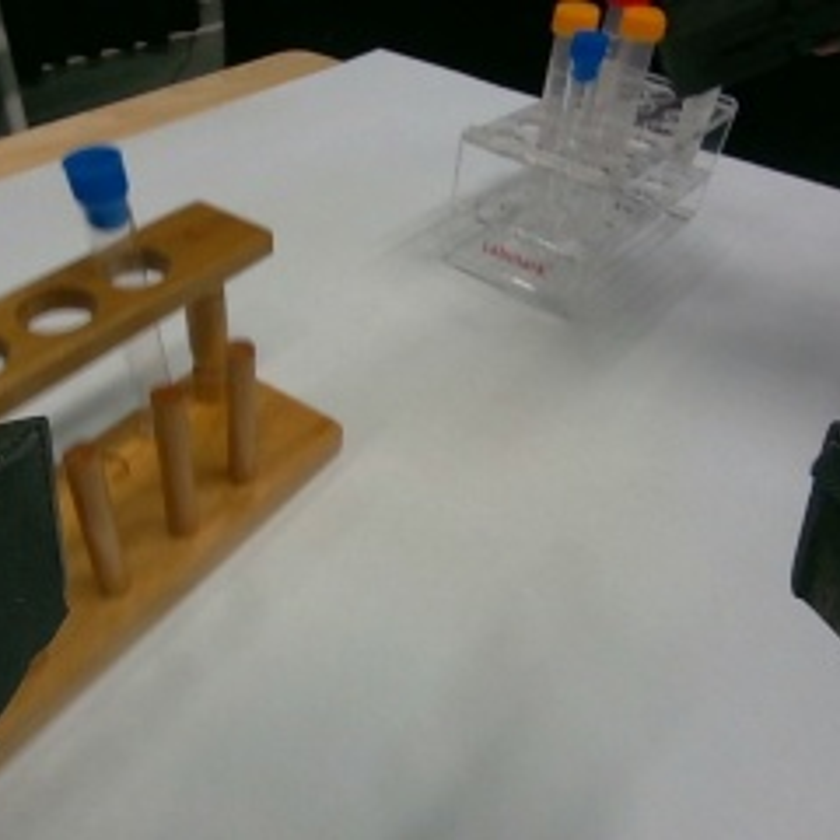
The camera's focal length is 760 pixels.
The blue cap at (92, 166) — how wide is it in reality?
1.5 cm
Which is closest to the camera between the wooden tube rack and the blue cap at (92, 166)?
the blue cap
